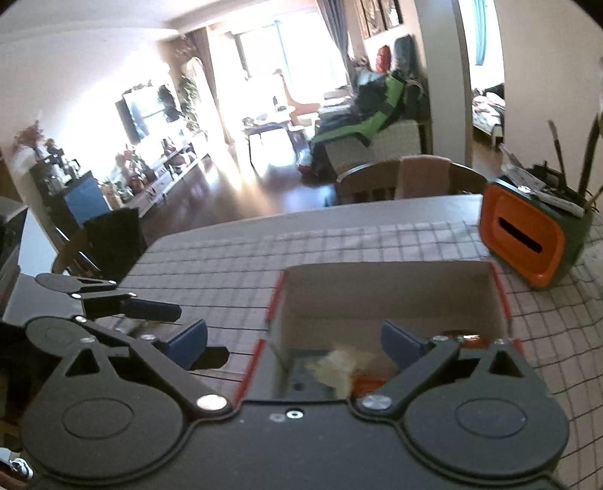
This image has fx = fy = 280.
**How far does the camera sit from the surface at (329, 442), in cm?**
~4.5 centimeters

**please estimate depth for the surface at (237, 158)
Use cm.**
~395.9 centimeters

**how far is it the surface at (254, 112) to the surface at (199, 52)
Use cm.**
~157.9 centimeters

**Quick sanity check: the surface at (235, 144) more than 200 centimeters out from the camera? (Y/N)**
Y

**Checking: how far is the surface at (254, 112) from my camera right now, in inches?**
~157.4 inches

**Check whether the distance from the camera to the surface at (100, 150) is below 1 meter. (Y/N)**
N

